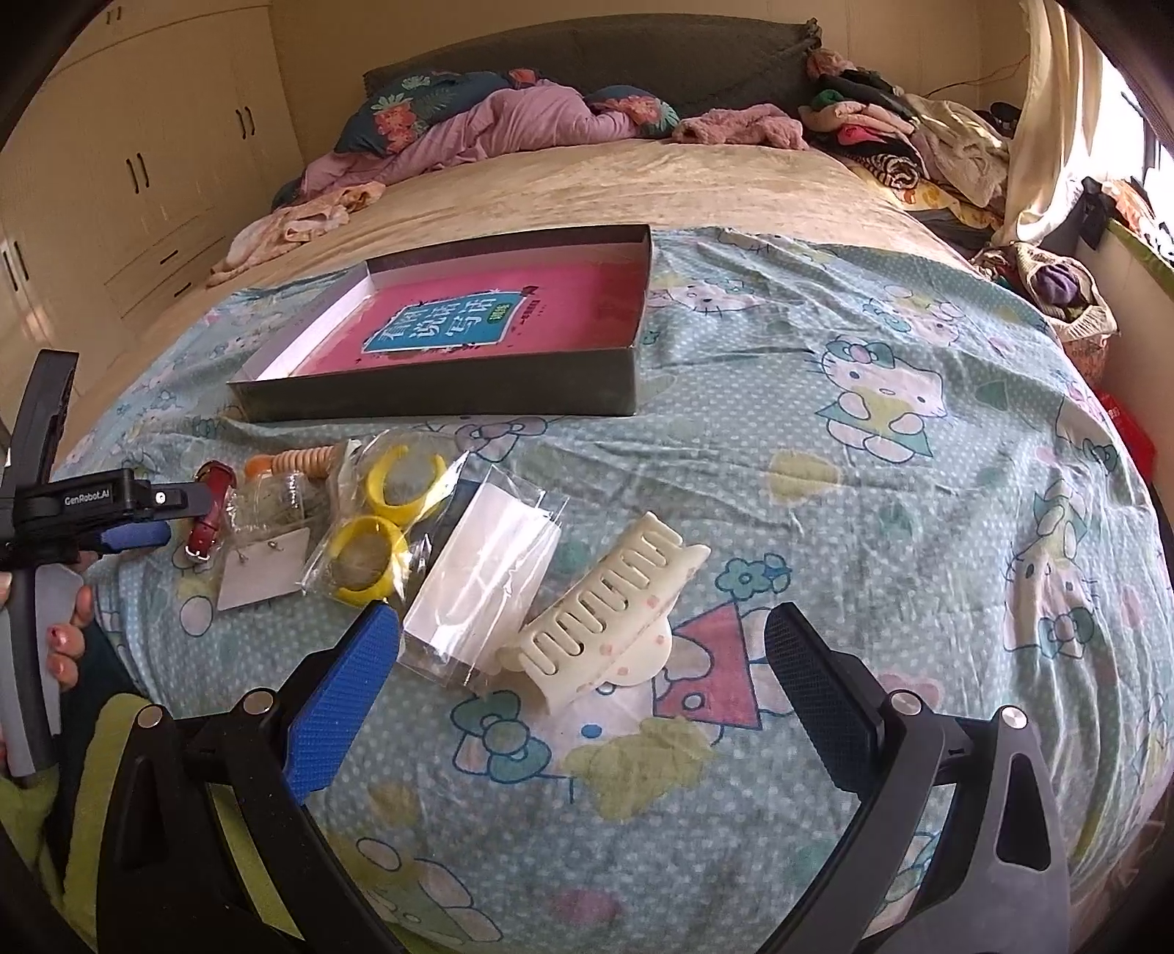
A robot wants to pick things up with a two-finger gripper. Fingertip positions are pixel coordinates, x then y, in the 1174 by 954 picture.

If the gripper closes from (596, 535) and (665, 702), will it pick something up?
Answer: Yes

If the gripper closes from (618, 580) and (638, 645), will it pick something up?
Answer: No

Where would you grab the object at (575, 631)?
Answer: [[548, 570], [677, 706]]

